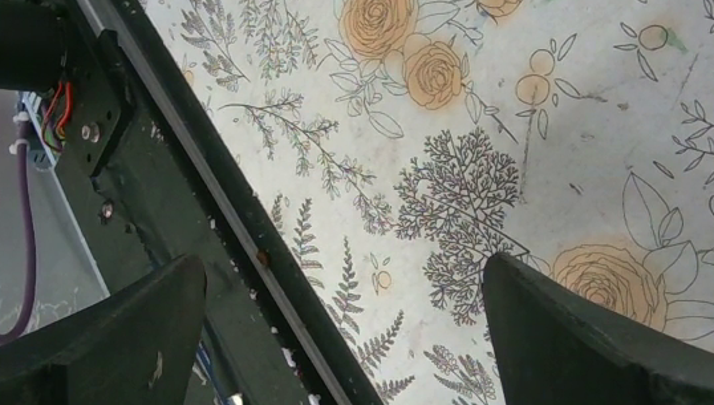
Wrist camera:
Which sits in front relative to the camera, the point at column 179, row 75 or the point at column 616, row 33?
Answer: point at column 616, row 33
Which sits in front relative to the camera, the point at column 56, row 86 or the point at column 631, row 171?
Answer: point at column 631, row 171
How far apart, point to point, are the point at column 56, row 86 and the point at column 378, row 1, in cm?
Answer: 27.9
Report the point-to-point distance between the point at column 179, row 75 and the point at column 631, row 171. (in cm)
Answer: 26.3
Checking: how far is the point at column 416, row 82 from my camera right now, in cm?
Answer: 24.1
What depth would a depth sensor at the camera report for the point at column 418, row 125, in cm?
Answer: 24.0
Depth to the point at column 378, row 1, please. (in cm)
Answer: 25.0
